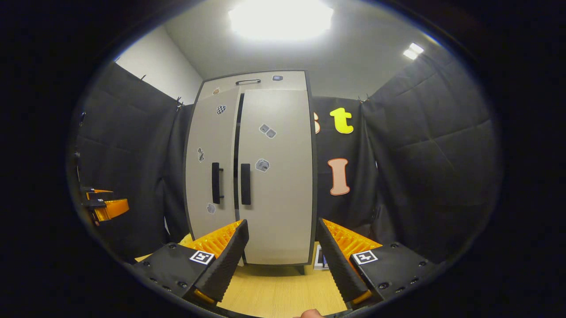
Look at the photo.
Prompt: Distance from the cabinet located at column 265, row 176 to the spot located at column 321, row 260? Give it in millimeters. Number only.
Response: 586

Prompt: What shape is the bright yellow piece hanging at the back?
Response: It is shaped like a lowercase letter t.

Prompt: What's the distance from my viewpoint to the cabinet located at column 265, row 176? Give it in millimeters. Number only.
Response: 433

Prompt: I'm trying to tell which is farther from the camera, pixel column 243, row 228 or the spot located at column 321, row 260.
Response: spot located at column 321, row 260

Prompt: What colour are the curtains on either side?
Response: Black or very dark grey.

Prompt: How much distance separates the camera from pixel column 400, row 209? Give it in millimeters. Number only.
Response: 643

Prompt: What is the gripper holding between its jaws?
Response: Nothing; its jaws are open.

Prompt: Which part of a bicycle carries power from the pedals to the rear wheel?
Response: The chain.

